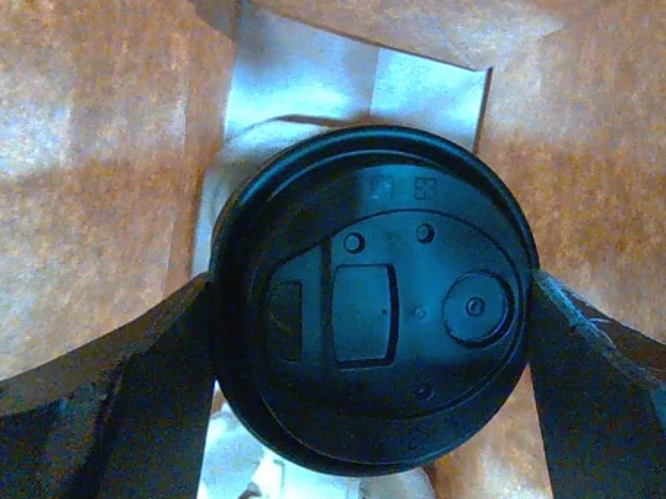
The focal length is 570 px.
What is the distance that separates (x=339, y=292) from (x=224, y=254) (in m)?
0.03

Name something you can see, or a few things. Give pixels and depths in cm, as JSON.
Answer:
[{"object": "takeout coffee", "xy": [374, 295], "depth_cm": 13.3}]

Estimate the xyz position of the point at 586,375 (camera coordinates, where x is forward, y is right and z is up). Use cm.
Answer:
(10.4, 4.7, -2.4)

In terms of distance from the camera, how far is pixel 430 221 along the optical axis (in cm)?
12.7

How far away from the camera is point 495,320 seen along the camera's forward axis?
133 mm

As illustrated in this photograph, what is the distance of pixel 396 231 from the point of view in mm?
127

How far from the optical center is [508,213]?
13.6 centimetres

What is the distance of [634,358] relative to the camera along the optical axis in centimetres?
9.3

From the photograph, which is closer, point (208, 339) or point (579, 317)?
point (579, 317)

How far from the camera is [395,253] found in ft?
0.42

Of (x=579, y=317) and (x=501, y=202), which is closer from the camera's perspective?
(x=579, y=317)

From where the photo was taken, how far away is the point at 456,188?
0.13m

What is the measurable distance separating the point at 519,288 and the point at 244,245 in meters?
0.07

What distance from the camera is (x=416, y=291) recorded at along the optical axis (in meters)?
0.13

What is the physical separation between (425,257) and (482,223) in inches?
0.62

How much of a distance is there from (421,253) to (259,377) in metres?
0.05

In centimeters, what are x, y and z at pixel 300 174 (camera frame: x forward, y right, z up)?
(13.3, -0.7, 1.8)
